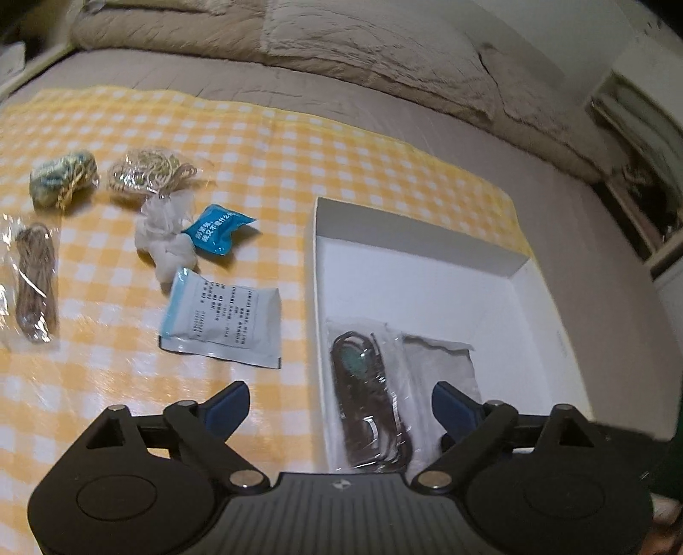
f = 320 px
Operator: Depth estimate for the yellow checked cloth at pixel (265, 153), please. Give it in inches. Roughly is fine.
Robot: ~15 in.
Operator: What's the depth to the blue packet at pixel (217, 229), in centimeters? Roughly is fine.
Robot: ~27 cm.
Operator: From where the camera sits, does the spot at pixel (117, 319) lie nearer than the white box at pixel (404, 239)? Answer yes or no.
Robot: Yes.
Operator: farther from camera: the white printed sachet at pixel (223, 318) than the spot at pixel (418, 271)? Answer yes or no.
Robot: No.
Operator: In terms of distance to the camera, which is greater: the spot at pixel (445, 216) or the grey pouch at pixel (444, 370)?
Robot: The spot at pixel (445, 216).
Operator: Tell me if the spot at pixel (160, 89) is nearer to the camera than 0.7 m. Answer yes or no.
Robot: Yes.
